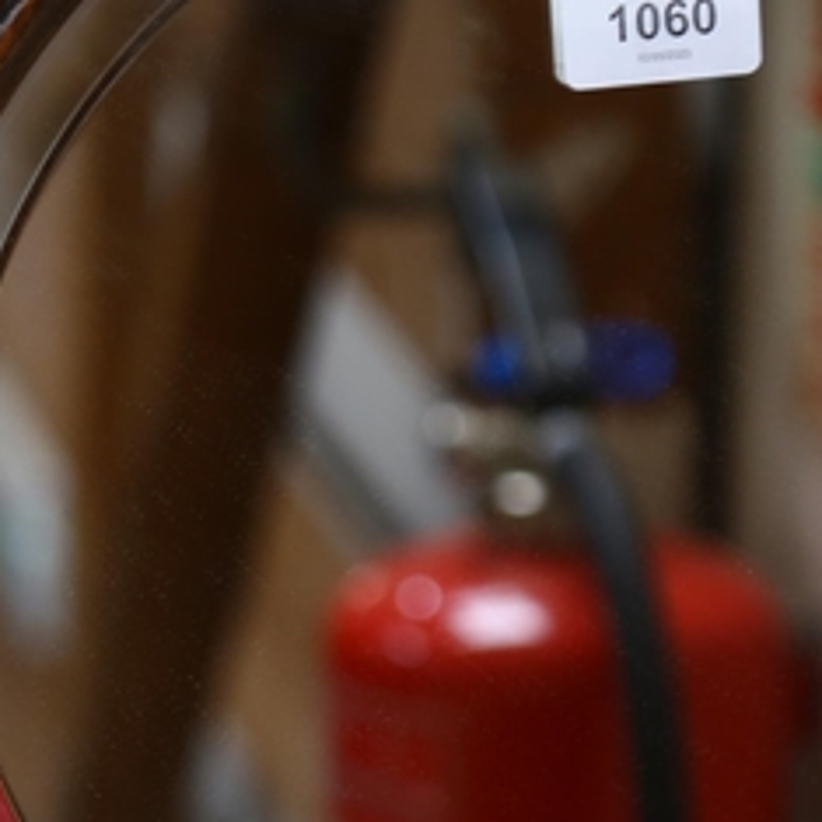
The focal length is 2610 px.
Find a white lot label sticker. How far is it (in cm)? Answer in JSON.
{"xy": [655, 26], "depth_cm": 65.2}
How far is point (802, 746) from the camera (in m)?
0.676
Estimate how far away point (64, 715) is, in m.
0.666
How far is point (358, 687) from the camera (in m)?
0.672
